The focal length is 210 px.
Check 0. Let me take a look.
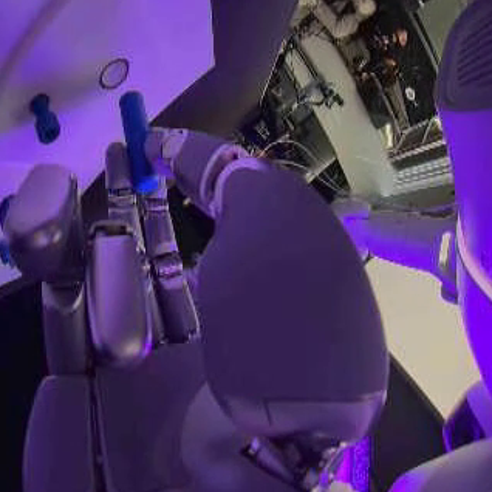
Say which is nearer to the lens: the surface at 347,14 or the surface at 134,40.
Depth-wise, of the surface at 347,14 and the surface at 134,40, the nearer is the surface at 134,40.
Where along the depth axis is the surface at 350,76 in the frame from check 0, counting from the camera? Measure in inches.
The z-distance from the camera to the surface at 350,76 in the frame from check 0 is 85.4 inches.
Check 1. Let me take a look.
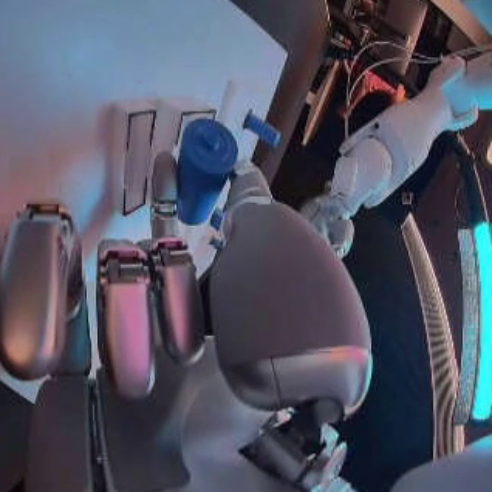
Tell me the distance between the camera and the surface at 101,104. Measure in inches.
The z-distance from the camera to the surface at 101,104 is 2.9 inches.
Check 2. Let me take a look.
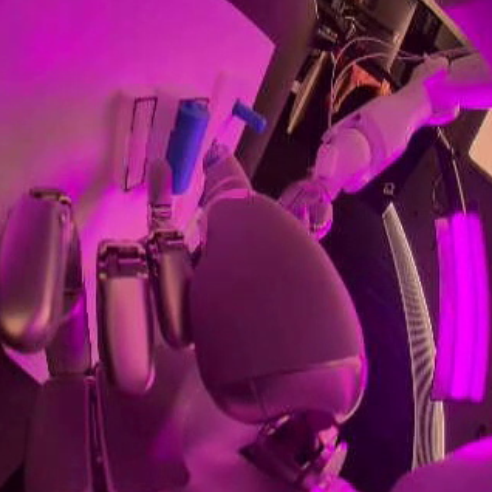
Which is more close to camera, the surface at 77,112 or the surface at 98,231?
Looking at the surface at 77,112 and the surface at 98,231, the camera sits closer to the surface at 77,112.
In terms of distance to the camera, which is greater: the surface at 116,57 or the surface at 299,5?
Checking the surface at 116,57 against the surface at 299,5, the farther from the camera turns out to be the surface at 299,5.
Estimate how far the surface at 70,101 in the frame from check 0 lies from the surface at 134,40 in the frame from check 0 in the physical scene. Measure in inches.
The surface at 134,40 in the frame from check 0 and the surface at 70,101 in the frame from check 0 sit about 2.0 inches from each other.
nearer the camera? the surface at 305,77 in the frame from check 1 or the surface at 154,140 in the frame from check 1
Of the surface at 305,77 in the frame from check 1 and the surface at 154,140 in the frame from check 1, the shallower in depth is the surface at 154,140 in the frame from check 1.
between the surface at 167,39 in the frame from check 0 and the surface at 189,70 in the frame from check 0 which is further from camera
Comparing how far the surface at 167,39 in the frame from check 0 and the surface at 189,70 in the frame from check 0 are from the camera, the farther is the surface at 189,70 in the frame from check 0.
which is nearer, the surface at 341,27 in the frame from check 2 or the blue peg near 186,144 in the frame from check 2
For the surface at 341,27 in the frame from check 2 versus the blue peg near 186,144 in the frame from check 2, closer to the camera is the blue peg near 186,144 in the frame from check 2.
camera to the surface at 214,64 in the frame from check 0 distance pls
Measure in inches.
The camera sees the surface at 214,64 in the frame from check 0 at a depth of 7.5 inches.
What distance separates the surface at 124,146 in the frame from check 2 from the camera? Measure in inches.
The surface at 124,146 in the frame from check 2 lies at roughly 4.1 inches from the camera.
